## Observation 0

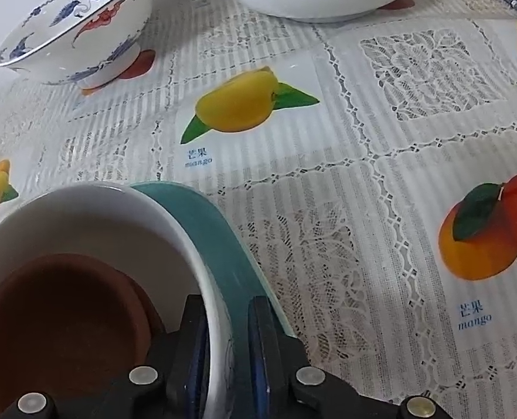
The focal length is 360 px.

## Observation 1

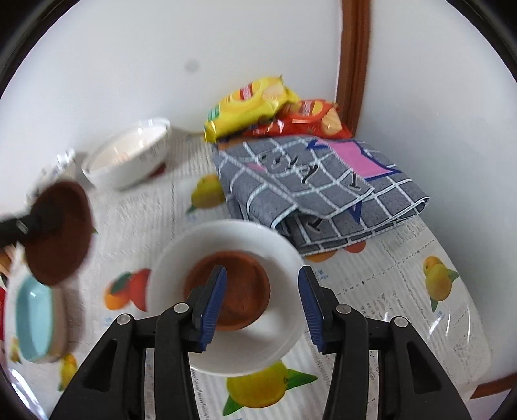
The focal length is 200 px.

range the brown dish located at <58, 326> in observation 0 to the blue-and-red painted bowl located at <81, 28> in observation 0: 220 mm
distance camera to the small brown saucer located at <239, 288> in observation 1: 152 mm
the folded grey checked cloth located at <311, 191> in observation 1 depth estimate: 232 mm
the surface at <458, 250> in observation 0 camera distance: 146 mm
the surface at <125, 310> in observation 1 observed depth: 163 mm
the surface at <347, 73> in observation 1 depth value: 370 mm
